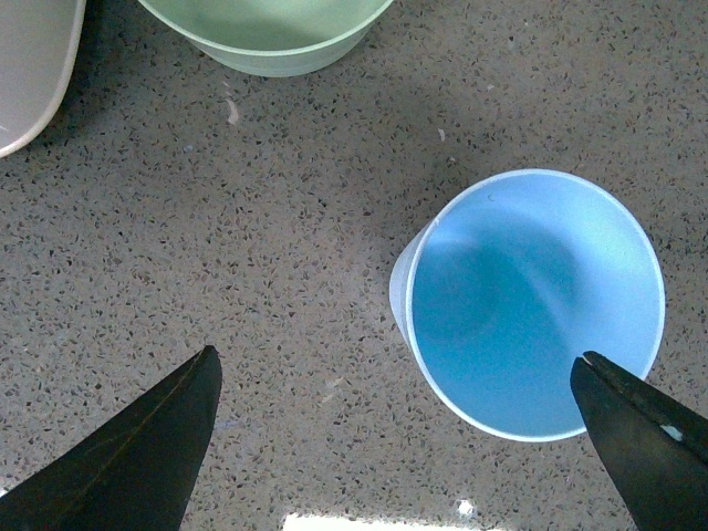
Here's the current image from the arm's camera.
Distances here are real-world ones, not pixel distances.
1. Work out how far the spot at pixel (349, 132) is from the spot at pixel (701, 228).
7.3 inches.
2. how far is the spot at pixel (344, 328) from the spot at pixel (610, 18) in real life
8.1 inches.
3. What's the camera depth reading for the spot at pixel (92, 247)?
7.5 inches.
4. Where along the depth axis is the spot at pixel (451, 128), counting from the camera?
8.3 inches.
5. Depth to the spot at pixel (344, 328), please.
8.0 inches.
